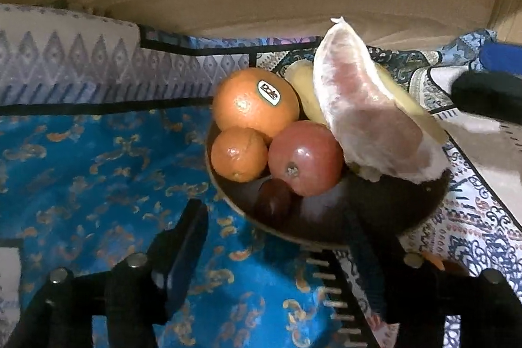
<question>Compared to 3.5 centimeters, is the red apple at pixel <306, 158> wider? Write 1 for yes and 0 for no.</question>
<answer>1</answer>
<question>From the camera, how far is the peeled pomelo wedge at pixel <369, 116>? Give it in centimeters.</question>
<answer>about 16.1 centimeters</answer>
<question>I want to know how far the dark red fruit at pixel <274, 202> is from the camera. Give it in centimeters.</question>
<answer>about 16.5 centimeters</answer>
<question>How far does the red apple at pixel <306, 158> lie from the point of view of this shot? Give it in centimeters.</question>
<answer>about 17.1 centimeters</answer>
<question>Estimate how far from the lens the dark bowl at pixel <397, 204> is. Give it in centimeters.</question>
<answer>about 18.2 centimeters</answer>
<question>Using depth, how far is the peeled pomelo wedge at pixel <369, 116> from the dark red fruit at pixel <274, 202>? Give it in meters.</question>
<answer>about 0.075 meters</answer>
